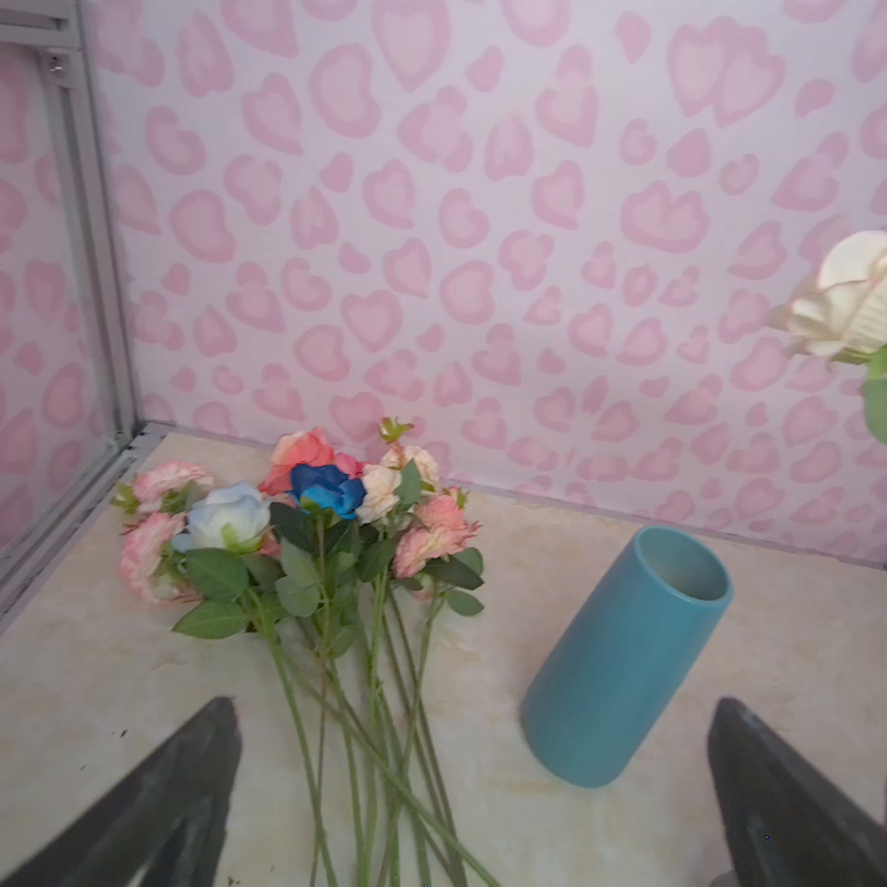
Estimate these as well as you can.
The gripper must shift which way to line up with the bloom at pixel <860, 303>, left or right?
Right.
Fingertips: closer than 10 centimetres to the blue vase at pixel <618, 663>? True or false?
False.
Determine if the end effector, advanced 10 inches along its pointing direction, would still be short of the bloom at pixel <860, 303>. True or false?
False.
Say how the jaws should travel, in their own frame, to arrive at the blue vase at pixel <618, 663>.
Right 10.8 centimetres, down 19.8 centimetres, forward 18.4 centimetres.
